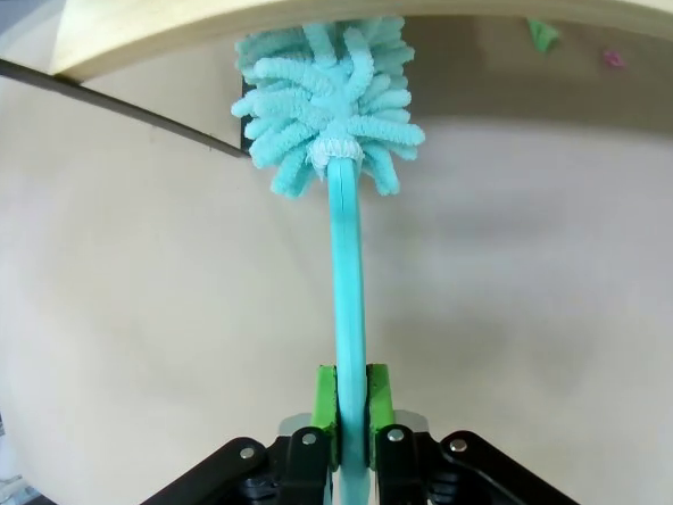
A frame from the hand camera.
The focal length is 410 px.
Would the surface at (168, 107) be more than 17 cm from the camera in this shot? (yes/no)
yes
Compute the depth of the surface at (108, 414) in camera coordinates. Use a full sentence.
The depth of the surface at (108, 414) is 34.4 cm.
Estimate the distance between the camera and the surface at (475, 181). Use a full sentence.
The camera is separated from the surface at (475, 181) by 22.9 cm.
